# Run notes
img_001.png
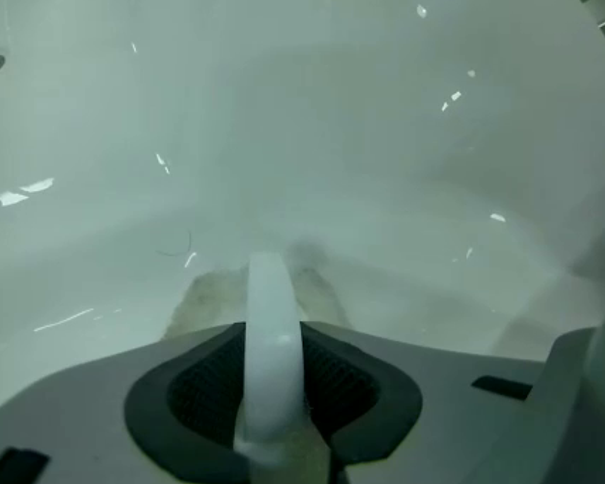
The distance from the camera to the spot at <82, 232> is 0.187 m.
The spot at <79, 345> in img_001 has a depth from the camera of 0.160 m.
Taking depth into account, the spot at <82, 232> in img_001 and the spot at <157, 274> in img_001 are 0.118 m apart.
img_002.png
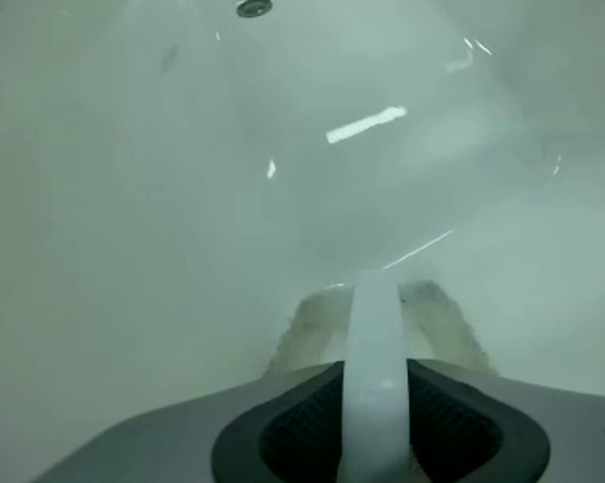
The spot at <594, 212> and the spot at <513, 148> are 0.172 m apart.
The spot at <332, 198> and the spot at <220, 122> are 0.175 m apart.
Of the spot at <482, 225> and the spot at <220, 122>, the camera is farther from the spot at <220, 122>.
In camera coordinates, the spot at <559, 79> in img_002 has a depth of 0.199 m.
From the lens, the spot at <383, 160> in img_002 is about 0.283 m away.
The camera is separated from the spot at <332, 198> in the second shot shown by 0.286 m.
